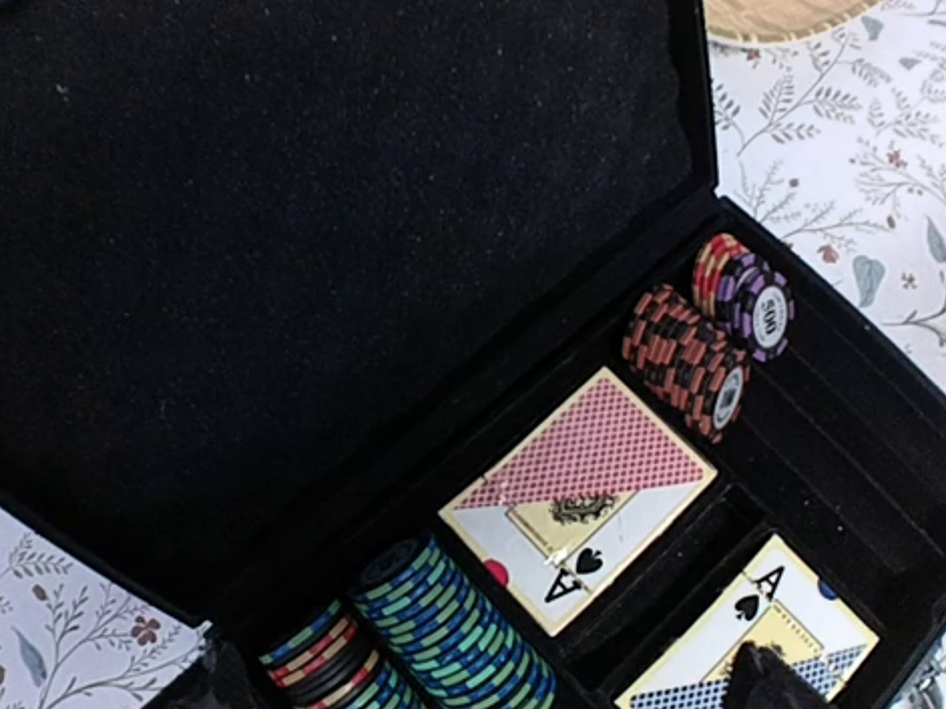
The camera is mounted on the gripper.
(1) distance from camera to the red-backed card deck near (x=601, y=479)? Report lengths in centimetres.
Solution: 25.7 centimetres
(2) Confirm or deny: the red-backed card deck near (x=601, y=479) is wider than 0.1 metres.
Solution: No
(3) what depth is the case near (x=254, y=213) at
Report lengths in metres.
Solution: 0.180 metres
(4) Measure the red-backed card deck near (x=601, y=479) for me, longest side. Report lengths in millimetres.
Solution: 88 millimetres
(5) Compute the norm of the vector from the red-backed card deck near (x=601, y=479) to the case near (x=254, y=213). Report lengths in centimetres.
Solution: 16.0 centimetres
